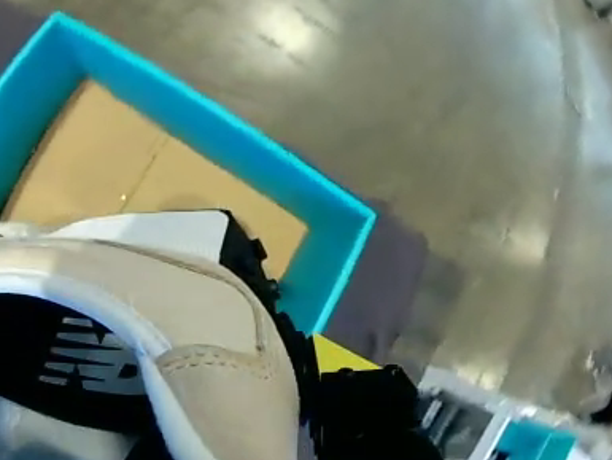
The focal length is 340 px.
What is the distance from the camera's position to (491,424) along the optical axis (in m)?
0.763

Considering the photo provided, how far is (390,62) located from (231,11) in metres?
0.802

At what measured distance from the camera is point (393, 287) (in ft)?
1.615

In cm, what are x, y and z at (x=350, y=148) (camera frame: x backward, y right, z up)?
(-138.1, 19.1, 34.1)

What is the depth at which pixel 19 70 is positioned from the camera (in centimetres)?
19.1

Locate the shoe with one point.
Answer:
(75, 301)

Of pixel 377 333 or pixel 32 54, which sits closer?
pixel 32 54

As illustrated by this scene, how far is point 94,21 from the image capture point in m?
0.939

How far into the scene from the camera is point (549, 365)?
2181 millimetres

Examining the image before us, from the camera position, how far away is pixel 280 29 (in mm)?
1256

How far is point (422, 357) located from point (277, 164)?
424 mm

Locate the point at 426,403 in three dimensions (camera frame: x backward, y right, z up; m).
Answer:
(-1.020, 0.433, -0.615)

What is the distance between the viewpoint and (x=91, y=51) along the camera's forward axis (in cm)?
23.8

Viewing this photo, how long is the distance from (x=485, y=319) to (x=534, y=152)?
1280 millimetres

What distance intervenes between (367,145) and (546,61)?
8.140 ft

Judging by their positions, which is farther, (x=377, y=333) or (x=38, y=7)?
(x=38, y=7)

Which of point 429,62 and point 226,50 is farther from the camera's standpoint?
point 429,62

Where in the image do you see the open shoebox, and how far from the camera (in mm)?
(170, 109), 290 mm

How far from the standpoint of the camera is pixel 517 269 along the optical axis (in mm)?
1882
